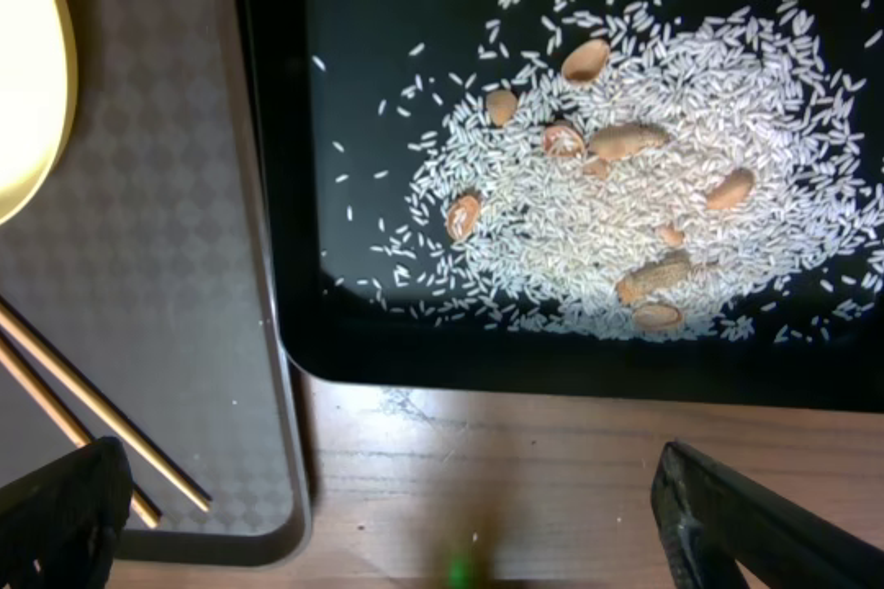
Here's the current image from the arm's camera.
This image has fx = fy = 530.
left/right distance from the fingertips to the black tray seen at x=359, y=344
Give it in mm. No need to be exact. Answer in JSON. Use signs: + is right.
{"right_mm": -13}
what's the forward distance to the black tray seen at x=359, y=344 from the fingertips along the gripper's pointing direction
Give it in mm. No need to be exact. Answer in JSON.
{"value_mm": 153}
